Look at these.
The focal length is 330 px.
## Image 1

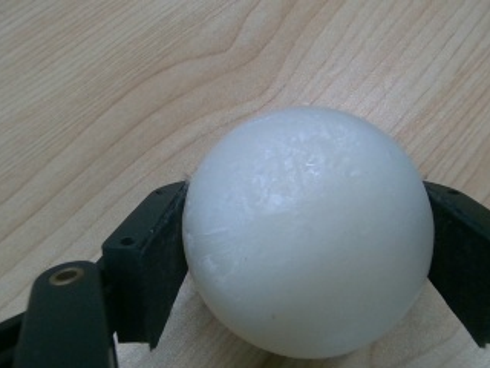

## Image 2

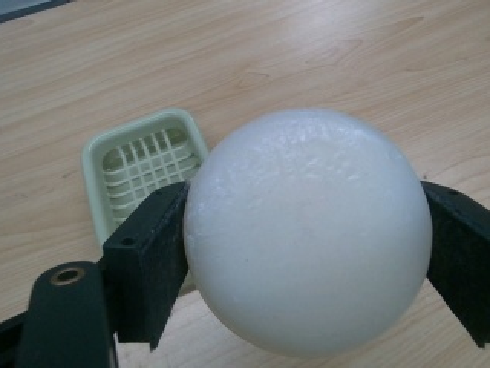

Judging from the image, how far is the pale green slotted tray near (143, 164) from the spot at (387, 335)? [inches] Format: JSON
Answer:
{"value_in": 8}
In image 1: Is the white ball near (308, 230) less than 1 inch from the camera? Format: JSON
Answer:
{"value": false}
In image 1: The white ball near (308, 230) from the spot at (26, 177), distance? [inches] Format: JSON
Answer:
{"value_in": 4}
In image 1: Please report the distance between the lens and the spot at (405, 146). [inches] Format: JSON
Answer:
{"value_in": 5}
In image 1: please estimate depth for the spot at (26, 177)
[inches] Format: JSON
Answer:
{"value_in": 5}
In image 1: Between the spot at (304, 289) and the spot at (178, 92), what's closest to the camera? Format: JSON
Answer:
{"value": "spot at (304, 289)"}
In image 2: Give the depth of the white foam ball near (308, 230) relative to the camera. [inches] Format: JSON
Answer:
{"value_in": 3}
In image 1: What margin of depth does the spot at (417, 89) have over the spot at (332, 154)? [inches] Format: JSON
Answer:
{"value_in": 2}
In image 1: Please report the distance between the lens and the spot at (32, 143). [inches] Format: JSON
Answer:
{"value_in": 5}
